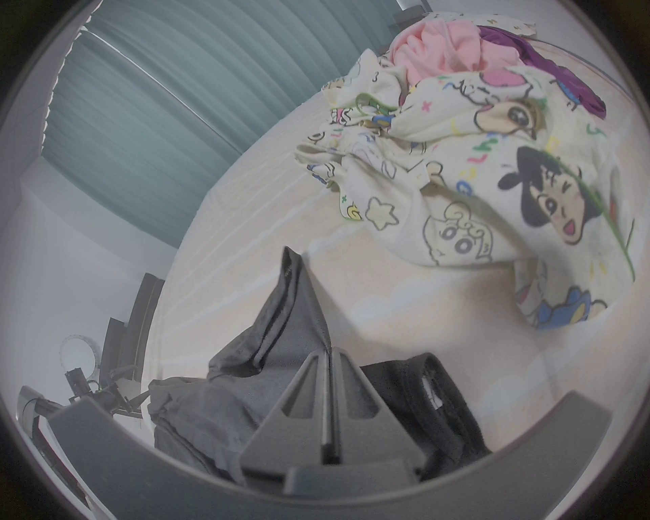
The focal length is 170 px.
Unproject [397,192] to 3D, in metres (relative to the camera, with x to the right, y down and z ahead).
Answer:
(0.045, -0.042, 0.099)

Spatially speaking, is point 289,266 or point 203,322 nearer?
point 289,266

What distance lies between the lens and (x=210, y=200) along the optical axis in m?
0.816

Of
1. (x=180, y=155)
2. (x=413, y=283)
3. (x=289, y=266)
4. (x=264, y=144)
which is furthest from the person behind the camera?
(x=180, y=155)

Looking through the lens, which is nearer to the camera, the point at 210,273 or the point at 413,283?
the point at 413,283

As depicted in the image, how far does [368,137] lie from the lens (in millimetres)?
121

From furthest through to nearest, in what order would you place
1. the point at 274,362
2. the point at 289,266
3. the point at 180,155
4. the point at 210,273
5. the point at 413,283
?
the point at 180,155
the point at 210,273
the point at 289,266
the point at 274,362
the point at 413,283

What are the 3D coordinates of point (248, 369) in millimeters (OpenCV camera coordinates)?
(-69, 99, 136)

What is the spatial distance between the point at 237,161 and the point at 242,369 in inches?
46.54

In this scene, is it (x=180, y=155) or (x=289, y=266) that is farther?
(x=180, y=155)

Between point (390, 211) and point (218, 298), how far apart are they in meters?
0.268

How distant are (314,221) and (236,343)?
0.154 m

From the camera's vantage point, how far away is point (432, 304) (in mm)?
94

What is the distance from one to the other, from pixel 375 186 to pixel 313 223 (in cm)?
9.6

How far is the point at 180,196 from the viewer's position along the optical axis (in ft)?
4.619

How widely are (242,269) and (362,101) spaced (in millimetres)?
254

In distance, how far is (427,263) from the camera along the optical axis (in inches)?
3.43

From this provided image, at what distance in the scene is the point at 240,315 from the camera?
7.71 inches

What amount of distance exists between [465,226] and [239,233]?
1.076ft

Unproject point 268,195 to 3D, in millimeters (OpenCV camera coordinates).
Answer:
(-104, -121, 308)

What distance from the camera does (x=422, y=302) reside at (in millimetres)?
98

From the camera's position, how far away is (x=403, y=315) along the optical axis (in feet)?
0.331

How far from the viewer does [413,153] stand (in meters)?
0.122
